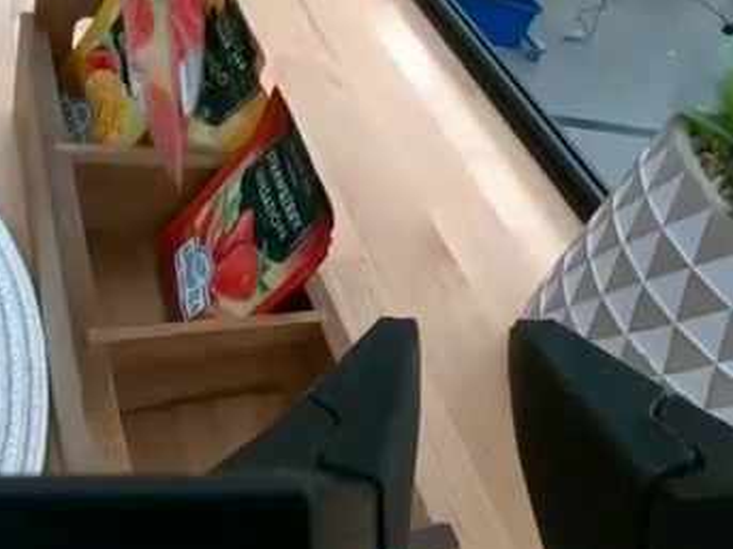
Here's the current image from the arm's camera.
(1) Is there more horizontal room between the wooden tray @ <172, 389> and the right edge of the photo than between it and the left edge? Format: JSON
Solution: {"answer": "yes"}
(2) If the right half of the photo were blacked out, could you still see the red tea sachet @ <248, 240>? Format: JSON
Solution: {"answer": "yes"}
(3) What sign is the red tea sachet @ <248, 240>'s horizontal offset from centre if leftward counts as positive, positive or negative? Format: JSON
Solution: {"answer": "positive"}
